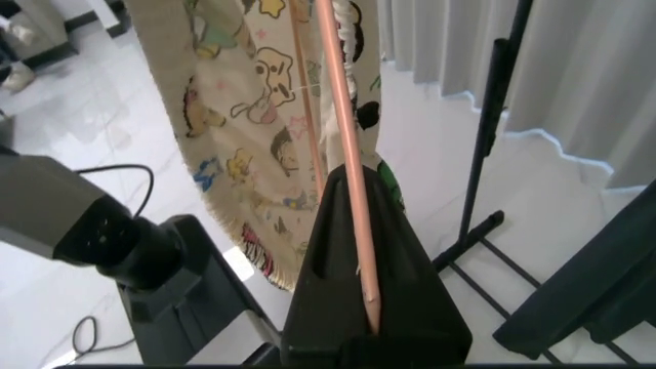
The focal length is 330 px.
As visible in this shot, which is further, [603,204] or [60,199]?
[603,204]

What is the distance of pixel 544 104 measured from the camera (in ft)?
4.146

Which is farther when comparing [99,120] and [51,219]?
[99,120]

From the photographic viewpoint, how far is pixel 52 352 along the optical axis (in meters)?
1.175

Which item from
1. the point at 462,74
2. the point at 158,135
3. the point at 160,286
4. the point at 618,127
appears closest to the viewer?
the point at 160,286

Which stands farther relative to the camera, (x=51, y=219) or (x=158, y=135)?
(x=158, y=135)

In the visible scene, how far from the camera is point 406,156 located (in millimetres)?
1424

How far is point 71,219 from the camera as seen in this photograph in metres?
0.336

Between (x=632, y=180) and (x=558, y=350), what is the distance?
2.118 ft

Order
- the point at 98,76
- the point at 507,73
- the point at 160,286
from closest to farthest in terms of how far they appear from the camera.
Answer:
the point at 160,286 → the point at 507,73 → the point at 98,76

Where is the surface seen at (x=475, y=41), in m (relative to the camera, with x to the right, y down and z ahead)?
(0.618, -0.599, 1.365)

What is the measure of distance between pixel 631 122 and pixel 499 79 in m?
0.761

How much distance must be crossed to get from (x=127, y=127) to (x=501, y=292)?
2074 mm

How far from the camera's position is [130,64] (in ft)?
7.971

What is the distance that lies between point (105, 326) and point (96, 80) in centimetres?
201.0

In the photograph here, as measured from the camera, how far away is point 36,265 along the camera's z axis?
1.449 m

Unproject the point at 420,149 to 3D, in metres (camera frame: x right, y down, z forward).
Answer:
(0.407, -0.154, 1.432)

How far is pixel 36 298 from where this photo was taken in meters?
1.342

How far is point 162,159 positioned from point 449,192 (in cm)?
139.0

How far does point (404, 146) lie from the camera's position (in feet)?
4.795

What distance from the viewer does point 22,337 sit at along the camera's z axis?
1.247m

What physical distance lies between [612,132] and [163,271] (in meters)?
1.396

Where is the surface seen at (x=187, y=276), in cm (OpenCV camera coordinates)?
(-19.1, 12.5, 44.7)
